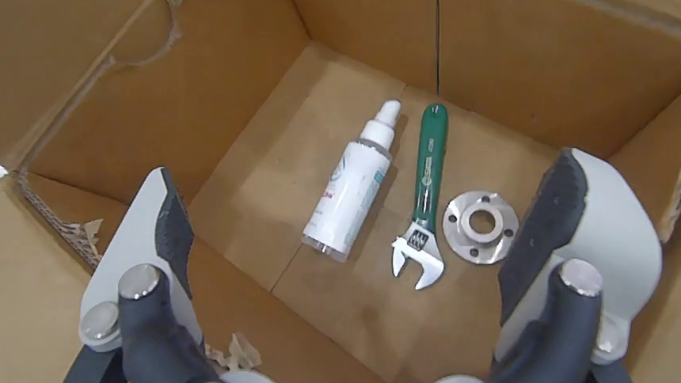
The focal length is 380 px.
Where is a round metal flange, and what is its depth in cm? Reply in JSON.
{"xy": [480, 225], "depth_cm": 29.0}
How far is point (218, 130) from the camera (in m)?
0.336
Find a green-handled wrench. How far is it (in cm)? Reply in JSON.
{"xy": [423, 203], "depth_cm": 30.2}
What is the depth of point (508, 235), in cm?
28.4
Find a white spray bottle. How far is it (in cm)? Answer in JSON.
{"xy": [351, 197], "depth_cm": 28.7}
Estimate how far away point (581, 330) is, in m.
0.068
